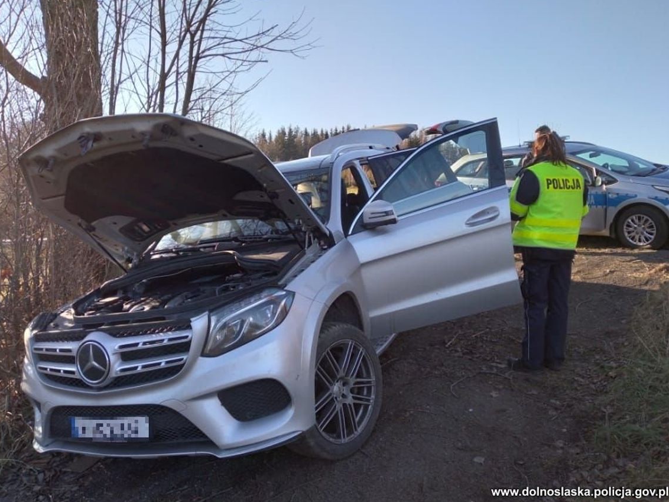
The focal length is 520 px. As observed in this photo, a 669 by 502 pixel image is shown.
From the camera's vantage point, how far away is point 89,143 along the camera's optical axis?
2835mm

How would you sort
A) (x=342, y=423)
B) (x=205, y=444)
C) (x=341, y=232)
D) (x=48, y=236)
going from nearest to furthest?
(x=205, y=444) < (x=342, y=423) < (x=341, y=232) < (x=48, y=236)

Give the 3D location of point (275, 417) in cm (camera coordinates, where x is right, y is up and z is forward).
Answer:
(-29, -82, 258)

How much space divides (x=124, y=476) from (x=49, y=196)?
1.83 metres

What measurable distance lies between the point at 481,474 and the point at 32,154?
3105 millimetres

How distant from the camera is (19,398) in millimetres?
4112

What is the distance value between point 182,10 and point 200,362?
18.0ft

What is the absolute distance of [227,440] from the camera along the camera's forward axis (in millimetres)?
2483

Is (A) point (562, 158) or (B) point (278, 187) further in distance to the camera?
(A) point (562, 158)

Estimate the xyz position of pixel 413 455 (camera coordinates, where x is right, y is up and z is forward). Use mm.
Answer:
(460, -1184, 3019)

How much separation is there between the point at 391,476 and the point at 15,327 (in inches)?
132

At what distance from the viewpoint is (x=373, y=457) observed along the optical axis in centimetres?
301

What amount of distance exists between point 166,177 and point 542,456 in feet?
9.25

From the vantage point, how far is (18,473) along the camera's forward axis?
341 centimetres

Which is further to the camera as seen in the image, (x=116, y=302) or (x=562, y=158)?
(x=562, y=158)

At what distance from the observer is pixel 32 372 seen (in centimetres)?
294

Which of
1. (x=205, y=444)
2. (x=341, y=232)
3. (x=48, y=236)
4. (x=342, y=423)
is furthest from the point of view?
(x=48, y=236)

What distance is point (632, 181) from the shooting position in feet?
26.0

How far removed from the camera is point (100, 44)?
521 cm

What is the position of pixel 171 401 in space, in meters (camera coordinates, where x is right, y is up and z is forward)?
(-0.78, -0.72, 2.49)

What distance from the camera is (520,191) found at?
3.98 metres

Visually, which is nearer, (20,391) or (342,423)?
(342,423)

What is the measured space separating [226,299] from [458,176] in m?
2.31
